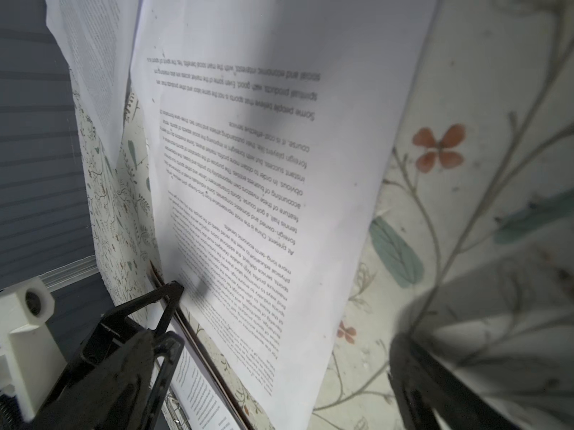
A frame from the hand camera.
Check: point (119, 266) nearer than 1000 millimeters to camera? Yep.
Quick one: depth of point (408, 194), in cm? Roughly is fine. That's 8 centimeters.
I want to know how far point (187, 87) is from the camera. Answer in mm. Close to 148 millimeters.
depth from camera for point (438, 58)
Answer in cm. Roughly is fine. 7 centimeters from the camera.
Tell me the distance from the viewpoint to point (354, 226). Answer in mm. Roughly 100 millimeters from the viewpoint.
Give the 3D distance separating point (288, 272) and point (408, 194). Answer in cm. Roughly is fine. I get 8 centimeters.
